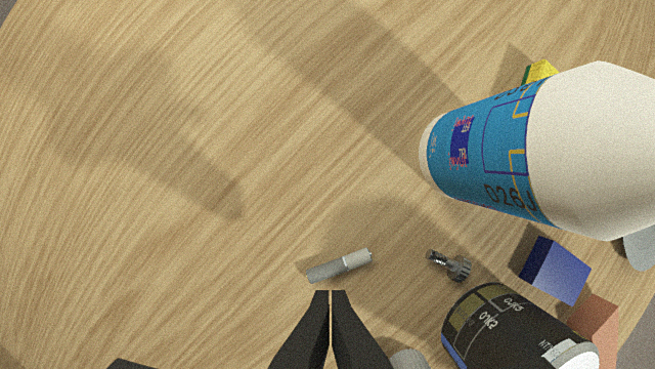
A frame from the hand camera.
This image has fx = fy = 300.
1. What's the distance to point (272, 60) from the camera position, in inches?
7.4
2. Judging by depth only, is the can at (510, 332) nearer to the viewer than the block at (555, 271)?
yes
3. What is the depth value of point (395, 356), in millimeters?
205
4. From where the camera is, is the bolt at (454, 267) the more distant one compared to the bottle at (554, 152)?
yes
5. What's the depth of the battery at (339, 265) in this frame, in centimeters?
19.0
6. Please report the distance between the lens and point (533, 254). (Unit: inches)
8.0
